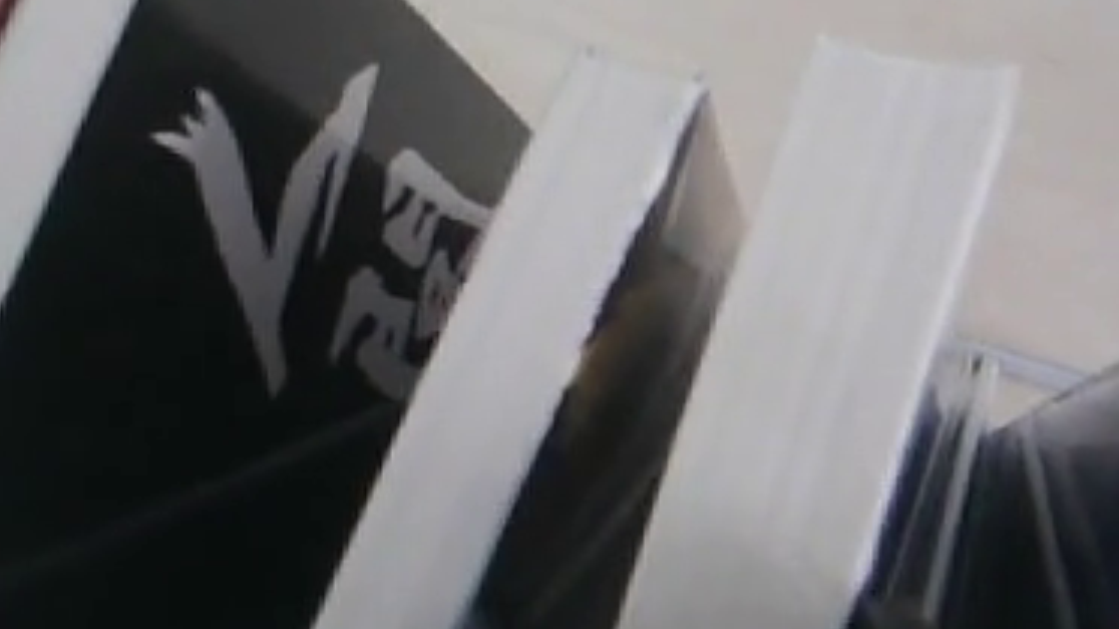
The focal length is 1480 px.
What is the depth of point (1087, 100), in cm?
32.8
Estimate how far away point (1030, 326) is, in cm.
32.0
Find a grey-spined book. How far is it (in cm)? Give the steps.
Pixel: (861, 290)
Endpoints: (641, 550), (846, 611)
Span in pixels = sqrt((846 - 641)**2 + (611 - 550)**2) = 214 px
Physical span ~ 1.6 cm
Depth = focal length * physical span / span in pixels = 1480 * 1.6 / 214 = 11.1 cm
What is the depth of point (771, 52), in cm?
33.9
